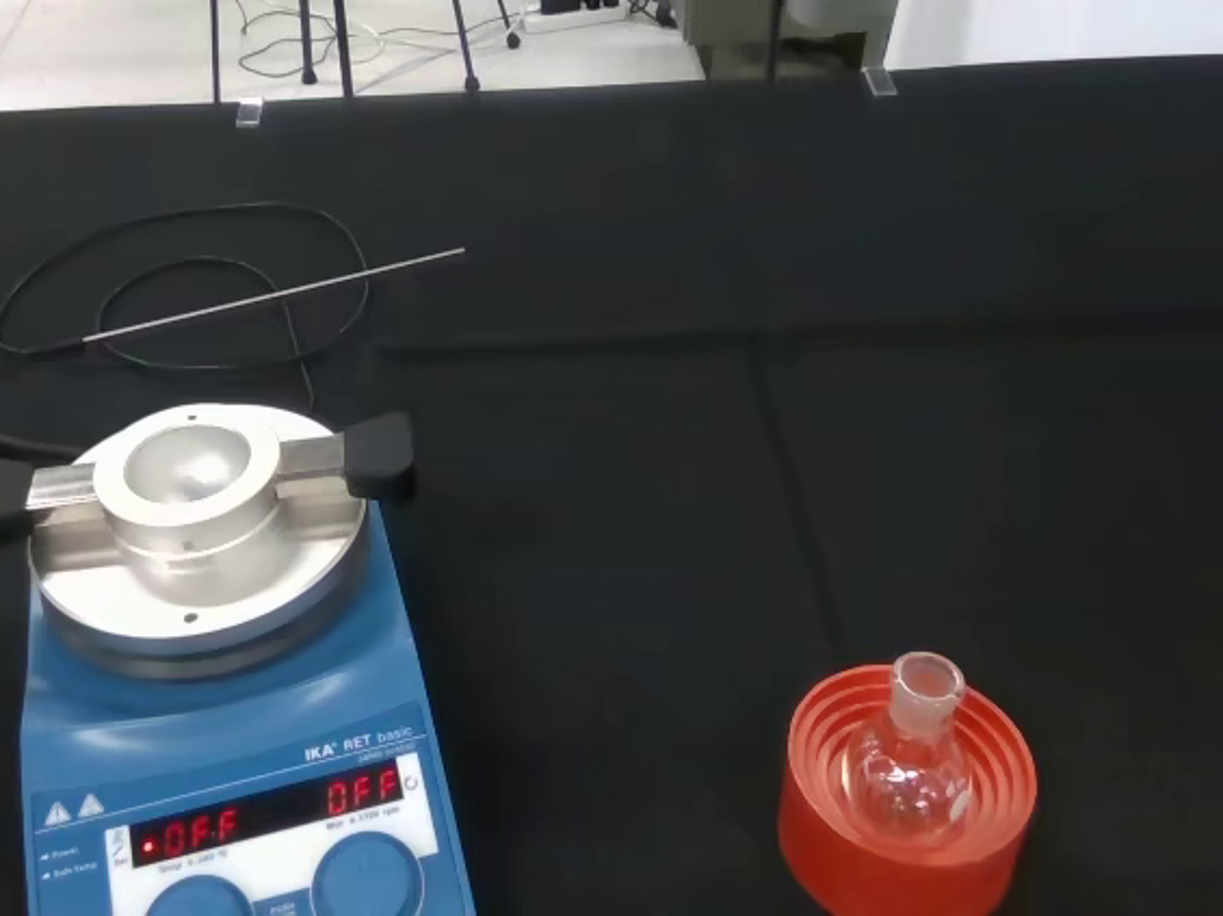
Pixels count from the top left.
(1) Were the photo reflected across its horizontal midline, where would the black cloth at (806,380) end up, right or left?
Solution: right
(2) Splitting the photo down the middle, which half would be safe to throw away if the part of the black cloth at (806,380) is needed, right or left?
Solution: left
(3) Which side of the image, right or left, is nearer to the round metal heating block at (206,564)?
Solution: left
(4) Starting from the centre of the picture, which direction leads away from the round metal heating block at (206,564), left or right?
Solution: right
